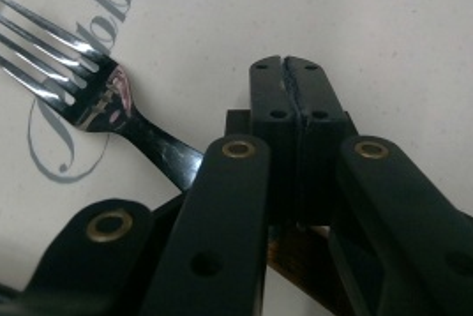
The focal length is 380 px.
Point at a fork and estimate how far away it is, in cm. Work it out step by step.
Position in the image: (99, 110)
Edge pixels: (67, 119), (112, 59)
Apparent span = sqrt((112 - 67)^2 + (119 - 59)^2) = 75 px
Real span ≈ 2.3 cm
Depth = focal length * real span / apparent span = 380 * 2.3 / 75 = 11.7 cm
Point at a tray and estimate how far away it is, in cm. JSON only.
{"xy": [450, 2], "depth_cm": 10.8}
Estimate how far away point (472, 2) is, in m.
0.107
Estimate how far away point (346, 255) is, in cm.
7.5
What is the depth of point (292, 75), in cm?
9.5
